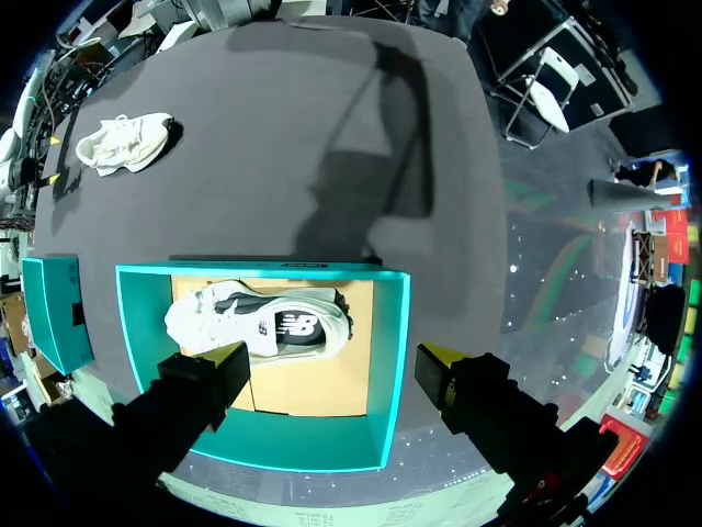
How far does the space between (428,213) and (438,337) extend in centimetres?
22.1

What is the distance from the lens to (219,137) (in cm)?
33.3

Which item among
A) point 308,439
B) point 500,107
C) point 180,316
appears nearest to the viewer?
point 180,316

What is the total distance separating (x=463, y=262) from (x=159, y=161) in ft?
2.031

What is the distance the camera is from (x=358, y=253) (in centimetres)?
36.2

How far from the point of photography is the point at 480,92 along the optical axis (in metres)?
0.367

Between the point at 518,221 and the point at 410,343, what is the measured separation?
1352 mm

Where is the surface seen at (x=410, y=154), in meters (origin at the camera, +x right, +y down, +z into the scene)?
(0.118, -0.188, 0.361)

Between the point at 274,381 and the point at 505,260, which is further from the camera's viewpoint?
the point at 505,260

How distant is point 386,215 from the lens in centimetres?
36.3

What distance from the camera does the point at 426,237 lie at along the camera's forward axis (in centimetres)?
37.0

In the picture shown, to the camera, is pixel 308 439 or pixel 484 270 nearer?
pixel 308 439

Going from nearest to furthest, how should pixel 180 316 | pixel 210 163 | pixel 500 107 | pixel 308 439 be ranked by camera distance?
pixel 180 316, pixel 308 439, pixel 210 163, pixel 500 107

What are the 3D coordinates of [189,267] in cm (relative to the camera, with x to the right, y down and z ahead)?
(-17.2, 0.6, 22.0)

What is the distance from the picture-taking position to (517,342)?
1.190 m

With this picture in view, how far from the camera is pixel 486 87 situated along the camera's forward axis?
1.150 metres

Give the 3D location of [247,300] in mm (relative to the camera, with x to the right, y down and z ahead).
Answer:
(-122, 49, 279)

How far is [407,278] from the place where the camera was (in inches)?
8.93

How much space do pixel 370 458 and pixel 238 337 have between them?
266mm

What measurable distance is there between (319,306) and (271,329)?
6.5 centimetres

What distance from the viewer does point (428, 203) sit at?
0.368 meters

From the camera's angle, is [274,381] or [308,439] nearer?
[308,439]

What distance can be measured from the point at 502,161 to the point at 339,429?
166.2 centimetres
